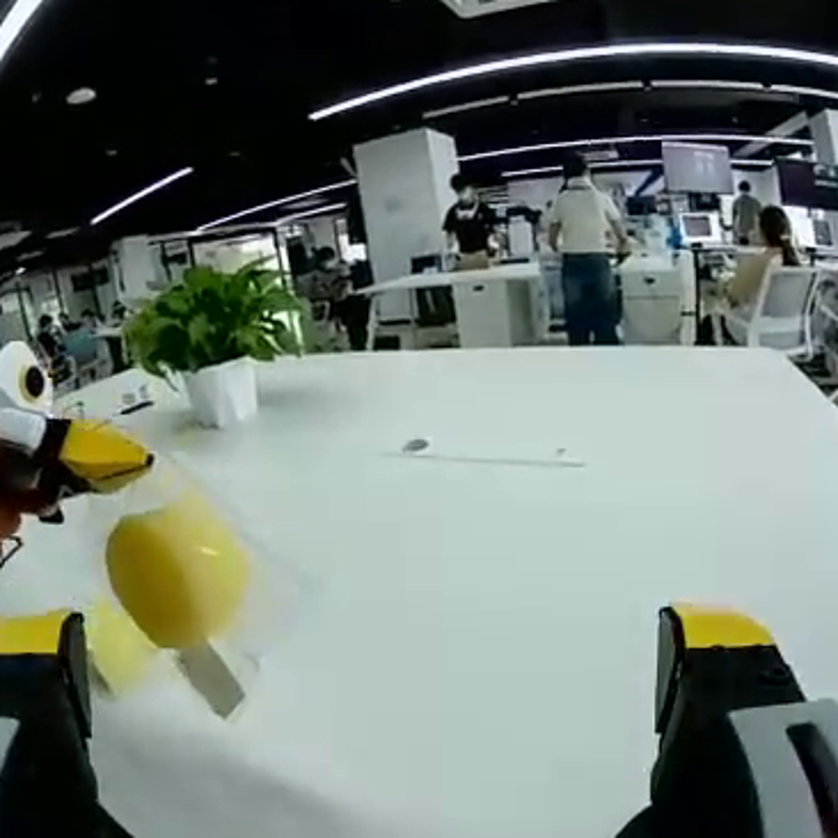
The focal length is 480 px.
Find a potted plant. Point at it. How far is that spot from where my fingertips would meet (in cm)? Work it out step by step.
Where the fingertips would meet: pixel (412, 602), depth ≈ 12.8 cm
Potted plant: pixel (214, 323), depth ≈ 86.5 cm
Forward = object depth − fingertip depth = 86.5 − 12.8 = 73.7 cm
Right of the fingertips ≈ -30.8 cm
Down from the fingertips ≈ -20.9 cm
Total distance = √(forward² + right² + down²) = √(73.7² + (-30.8)² + (-20.9)²) = 82.6 cm
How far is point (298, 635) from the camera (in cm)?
37.3
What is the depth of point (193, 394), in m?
0.939
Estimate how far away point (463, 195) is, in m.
4.242
